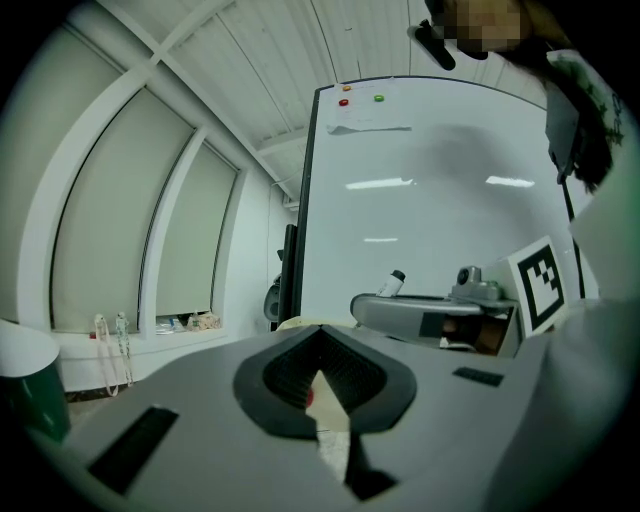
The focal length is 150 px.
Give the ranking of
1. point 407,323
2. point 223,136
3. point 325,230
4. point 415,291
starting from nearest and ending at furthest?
point 407,323, point 415,291, point 325,230, point 223,136

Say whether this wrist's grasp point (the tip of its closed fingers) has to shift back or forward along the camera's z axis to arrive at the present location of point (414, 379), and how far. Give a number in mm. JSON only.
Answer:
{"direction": "back", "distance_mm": 65}

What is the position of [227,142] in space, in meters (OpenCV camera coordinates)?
(-1.042, -1.264, 1.300)

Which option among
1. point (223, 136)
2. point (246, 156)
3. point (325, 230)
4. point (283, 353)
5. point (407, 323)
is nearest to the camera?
point (283, 353)

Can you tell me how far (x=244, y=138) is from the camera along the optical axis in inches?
54.24

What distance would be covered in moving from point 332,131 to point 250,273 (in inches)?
73.04

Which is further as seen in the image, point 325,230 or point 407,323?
point 325,230

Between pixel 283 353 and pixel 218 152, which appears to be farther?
pixel 218 152

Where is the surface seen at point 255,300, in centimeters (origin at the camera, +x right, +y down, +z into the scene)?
(-85.3, 59.8, 184.8)

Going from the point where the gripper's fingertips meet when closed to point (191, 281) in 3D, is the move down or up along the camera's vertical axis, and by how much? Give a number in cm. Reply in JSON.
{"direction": "down", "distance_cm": 22.5}

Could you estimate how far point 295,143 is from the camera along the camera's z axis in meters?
1.49

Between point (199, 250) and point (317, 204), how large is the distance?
1.72 metres

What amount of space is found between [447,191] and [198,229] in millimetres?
1888

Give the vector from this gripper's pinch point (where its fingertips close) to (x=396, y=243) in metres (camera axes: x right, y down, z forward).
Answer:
(0.094, -0.069, 0.079)

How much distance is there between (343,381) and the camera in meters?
0.08

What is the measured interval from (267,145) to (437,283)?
212.7 cm

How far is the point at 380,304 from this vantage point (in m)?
0.11

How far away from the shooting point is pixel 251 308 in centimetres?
178.5

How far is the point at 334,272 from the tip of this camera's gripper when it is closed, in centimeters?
10.9

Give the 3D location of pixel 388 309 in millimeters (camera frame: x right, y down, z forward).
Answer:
(50, 41, 103)

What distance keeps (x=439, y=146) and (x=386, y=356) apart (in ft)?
0.97

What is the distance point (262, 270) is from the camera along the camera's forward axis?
6.475ft

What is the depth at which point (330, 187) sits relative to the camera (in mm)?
231

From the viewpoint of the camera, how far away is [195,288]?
1330 millimetres

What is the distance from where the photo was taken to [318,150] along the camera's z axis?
0.25m

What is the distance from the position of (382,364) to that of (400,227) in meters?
0.18

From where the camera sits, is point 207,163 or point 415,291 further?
point 207,163
